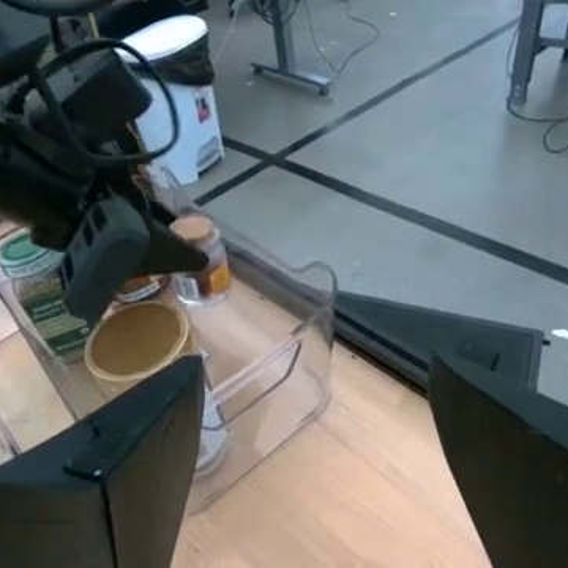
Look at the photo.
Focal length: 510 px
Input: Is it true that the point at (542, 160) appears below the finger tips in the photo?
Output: Nope.
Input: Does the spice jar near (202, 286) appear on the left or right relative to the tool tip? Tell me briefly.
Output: Hmm, left.
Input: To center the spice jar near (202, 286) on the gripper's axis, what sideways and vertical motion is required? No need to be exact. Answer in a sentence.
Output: Move the gripper 6 cm to the left and 7 cm down.
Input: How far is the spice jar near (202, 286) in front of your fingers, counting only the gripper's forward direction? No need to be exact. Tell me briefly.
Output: Estimated 24 cm.
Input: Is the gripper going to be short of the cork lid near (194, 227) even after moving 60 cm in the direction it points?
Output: nope
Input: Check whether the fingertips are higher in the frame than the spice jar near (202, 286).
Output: Nope.
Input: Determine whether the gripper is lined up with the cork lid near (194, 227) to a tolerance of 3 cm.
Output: nope
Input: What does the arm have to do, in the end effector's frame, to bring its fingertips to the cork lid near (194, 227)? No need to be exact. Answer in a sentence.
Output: The fingertips will meet the cork lid near (194, 227) after a gripper-frame move of 6 cm to the left, 3 cm down and 24 cm forward.
